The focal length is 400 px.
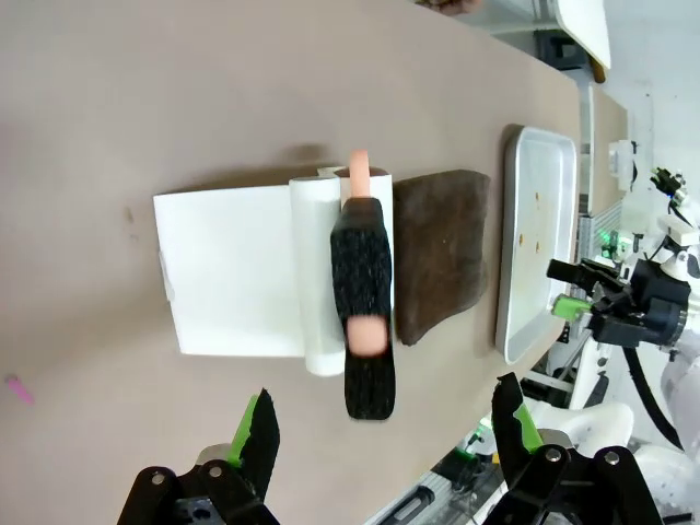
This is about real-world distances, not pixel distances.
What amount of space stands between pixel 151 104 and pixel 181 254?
3.63 inches

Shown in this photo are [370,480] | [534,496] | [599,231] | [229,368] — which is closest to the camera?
[534,496]

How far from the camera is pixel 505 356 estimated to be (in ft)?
1.81

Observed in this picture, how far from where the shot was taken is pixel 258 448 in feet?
0.40

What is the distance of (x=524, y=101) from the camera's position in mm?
525

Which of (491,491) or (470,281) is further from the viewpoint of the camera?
(491,491)

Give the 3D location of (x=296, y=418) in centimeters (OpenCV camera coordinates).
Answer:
(-4.6, 13.0, 32.6)

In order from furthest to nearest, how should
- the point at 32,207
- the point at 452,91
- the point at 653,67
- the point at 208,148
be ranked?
the point at 653,67
the point at 452,91
the point at 208,148
the point at 32,207

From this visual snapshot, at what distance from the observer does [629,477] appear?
2.89 inches

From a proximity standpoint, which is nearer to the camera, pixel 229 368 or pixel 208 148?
pixel 208 148

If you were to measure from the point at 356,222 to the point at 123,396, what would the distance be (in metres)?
0.19

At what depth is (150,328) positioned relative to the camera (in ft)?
0.74

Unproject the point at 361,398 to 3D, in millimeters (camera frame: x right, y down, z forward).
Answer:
(5, 52, 152)

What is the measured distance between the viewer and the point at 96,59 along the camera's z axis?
17.0 cm

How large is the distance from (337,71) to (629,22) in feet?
11.96

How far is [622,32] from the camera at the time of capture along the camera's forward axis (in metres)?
2.36

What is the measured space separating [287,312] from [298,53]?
18.7 cm

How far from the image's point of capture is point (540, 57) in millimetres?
2743

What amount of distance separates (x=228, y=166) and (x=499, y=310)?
0.45m

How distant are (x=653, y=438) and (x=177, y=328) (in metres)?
4.43

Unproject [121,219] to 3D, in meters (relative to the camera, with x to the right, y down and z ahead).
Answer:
(-0.132, -0.028, 0.203)

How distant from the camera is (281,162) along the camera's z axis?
0.27m

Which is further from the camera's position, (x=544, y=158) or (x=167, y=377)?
(x=544, y=158)
